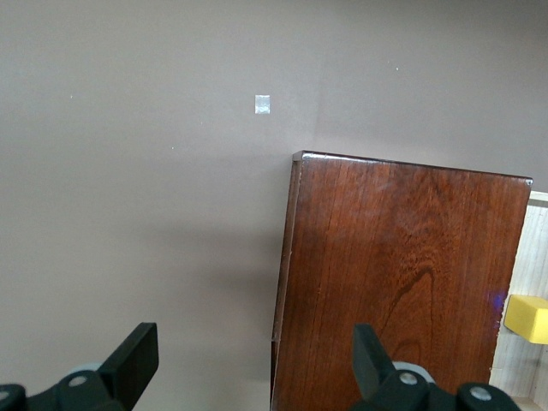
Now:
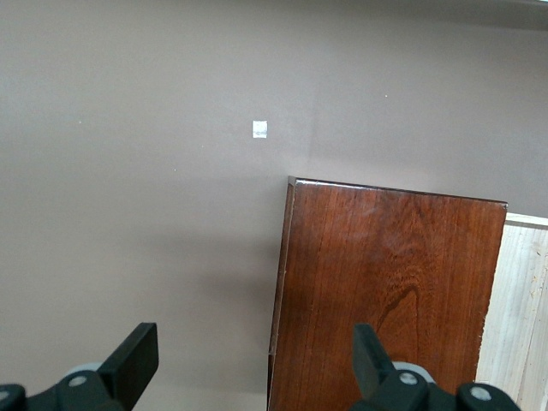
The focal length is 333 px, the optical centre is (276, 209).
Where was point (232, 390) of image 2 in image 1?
[234, 377]
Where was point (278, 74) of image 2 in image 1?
[282, 44]
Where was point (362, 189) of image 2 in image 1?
[375, 163]
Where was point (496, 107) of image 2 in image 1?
[514, 81]
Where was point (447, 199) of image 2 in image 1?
[467, 175]
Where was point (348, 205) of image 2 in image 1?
[360, 180]
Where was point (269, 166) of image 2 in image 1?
[272, 144]
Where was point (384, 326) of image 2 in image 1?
[396, 311]
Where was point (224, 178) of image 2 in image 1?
[225, 157]
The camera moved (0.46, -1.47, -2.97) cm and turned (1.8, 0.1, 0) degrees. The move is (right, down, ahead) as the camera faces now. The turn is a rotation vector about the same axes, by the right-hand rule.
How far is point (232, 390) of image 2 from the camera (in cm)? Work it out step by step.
In image 1: (234, 377)
Lens distortion: small
With the camera's turn undone = (234, 377) rotated by (-1.8, -0.1, 0) degrees = (233, 390)
Shift in x = 233 − 232 = 1 px, too small to triangulate
Depth ≈ 63.5 cm
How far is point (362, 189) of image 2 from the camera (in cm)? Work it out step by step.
In image 1: (375, 163)
Lens distortion: small
With the camera's turn undone = (375, 163) rotated by (-1.8, -0.1, 0) degrees = (374, 174)
Shift in y = 174 − 189 = -15 px
Pixels from centre = 174 − 209 = -35 px
Depth = (focal length × move down − pixels from centre × move ahead) / shift = (333 × (-1.47) − (-35) × (-2.97)) / (-15) = (-489.51 − 103.95) / (-15) = -593.46 / (-15) = 39.6 cm
